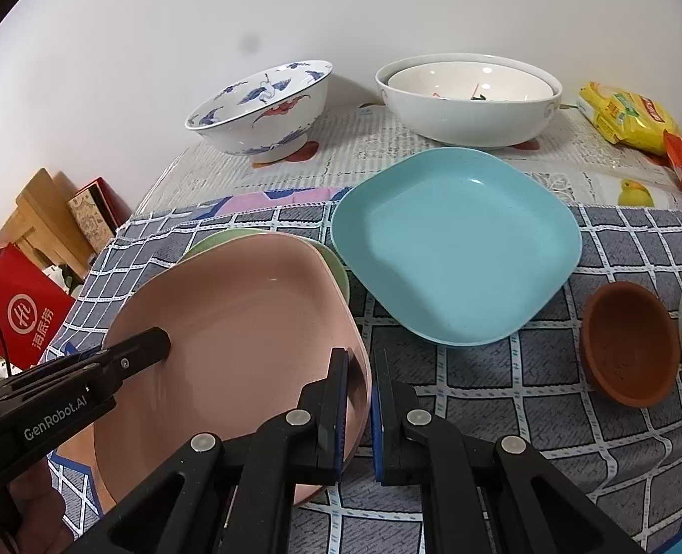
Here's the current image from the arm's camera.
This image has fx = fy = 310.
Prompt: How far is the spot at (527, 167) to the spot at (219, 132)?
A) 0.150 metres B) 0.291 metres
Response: B

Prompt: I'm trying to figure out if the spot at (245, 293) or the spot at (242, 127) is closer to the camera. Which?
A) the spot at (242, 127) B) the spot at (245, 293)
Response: B

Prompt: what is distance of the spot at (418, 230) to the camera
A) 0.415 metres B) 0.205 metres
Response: B

